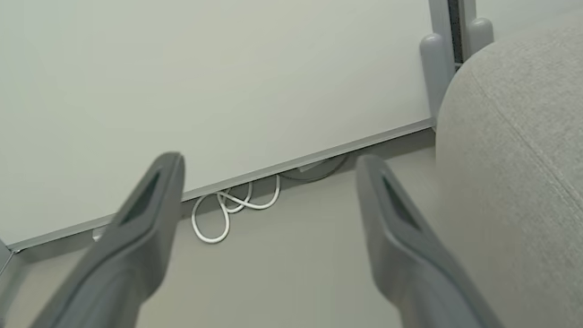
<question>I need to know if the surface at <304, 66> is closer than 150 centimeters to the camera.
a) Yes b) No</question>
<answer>a</answer>
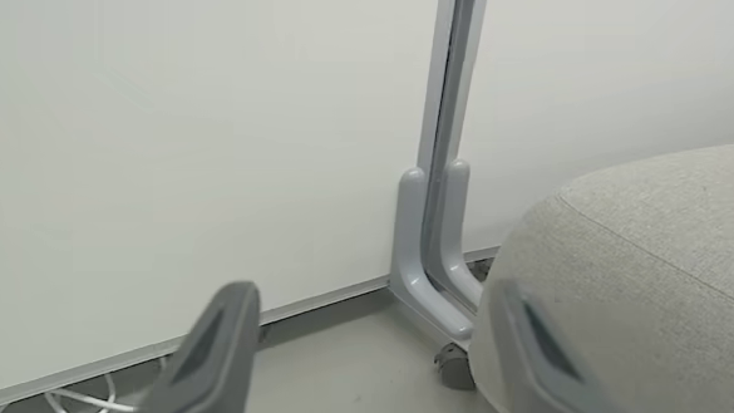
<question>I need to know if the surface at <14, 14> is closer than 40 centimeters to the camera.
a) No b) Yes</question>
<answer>a</answer>
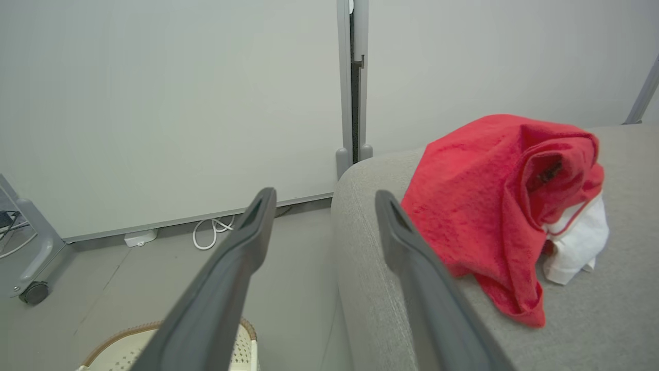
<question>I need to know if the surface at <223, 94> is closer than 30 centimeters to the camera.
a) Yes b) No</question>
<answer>b</answer>
